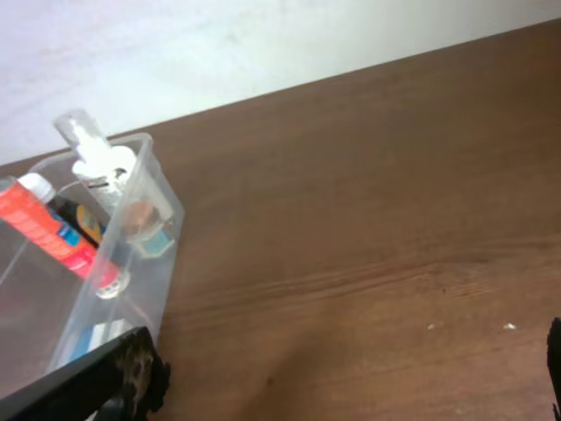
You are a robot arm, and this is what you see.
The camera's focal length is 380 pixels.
Horizontally speaking, is the white cap at [43, 186] right of the tool tip?
no
How far to the side of the end effector does the white bottle at [106, 163] lie? Round it. Don't use digits.
nine inches to the left
How far must I push the gripper forward so the fingertips line up with the white bottle at [106, 163]? Round it. Don't use digits.
eleven inches
